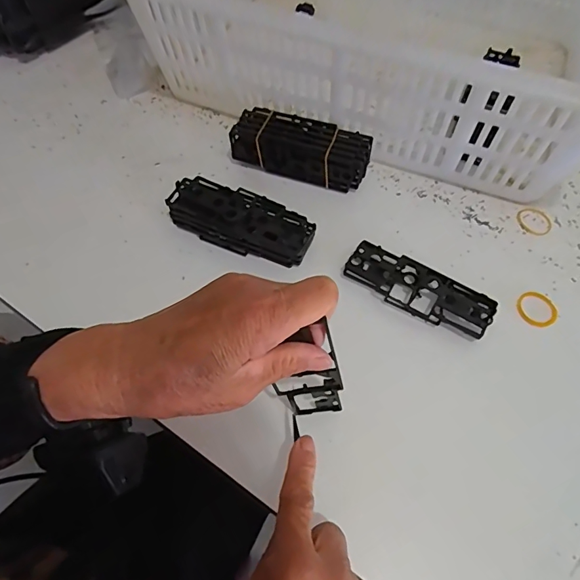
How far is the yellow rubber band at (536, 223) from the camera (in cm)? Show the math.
Opposite edges: (517, 221), (551, 221)
True size ≈ 3.2 cm
Size in the image = 551 - 517 = 34 px
Focal length ≈ 450 px
Distance from the camera = focal length * true size / size in the image = 450 * 3.2 / 34 = 42.4 cm
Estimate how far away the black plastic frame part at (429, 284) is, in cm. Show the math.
Opposite edges: (349, 256), (490, 325)
True size ≈ 13.0 cm
Size in the image = sqrt((490 - 349)^2 + (325 - 256)^2) = 157 px
Distance from the camera = focal length * true size / size in the image = 450 * 13.0 / 157 = 37.3 cm
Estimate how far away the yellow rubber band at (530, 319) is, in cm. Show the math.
Opposite edges: (516, 309), (557, 309)
True size ≈ 3.4 cm
Size in the image = 557 - 516 = 41 px
Distance from the camera = focal length * true size / size in the image = 450 * 3.4 / 41 = 37.3 cm
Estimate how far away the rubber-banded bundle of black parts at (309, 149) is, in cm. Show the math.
Opposite edges: (230, 130), (367, 166)
True size ≈ 13.9 cm
Size in the image = sqrt((367 - 230)^2 + (166 - 130)^2) = 142 px
Distance from the camera = focal length * true size / size in the image = 450 * 13.9 / 142 = 44.0 cm
